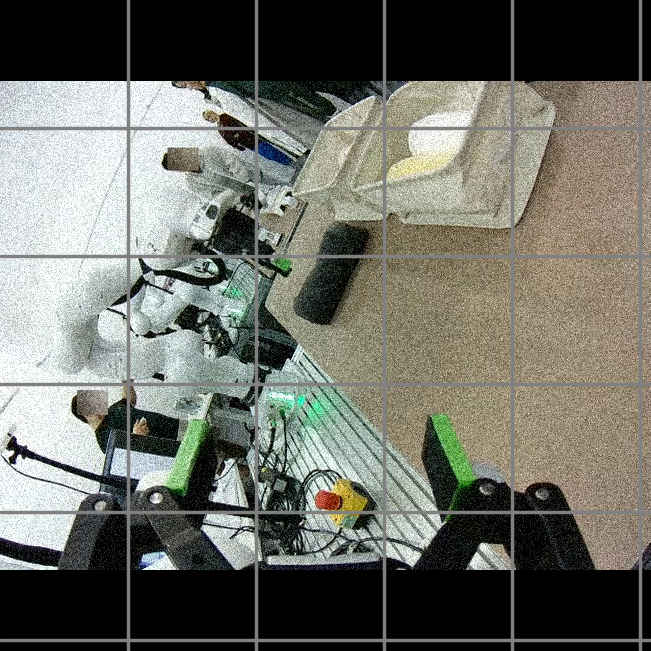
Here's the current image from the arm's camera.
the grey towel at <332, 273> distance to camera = 0.73 m.
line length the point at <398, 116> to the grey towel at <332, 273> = 0.33 m.
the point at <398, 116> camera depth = 0.60 m.
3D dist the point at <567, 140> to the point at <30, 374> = 4.89 m.
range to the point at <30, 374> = 3.41 m.
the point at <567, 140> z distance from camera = 0.37 m.
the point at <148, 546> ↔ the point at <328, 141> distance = 0.94 m.
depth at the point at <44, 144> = 3.72 m.
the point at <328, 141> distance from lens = 0.86 m.
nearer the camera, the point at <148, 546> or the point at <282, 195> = The point at <148, 546>.
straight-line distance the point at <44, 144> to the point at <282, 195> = 4.17 m.
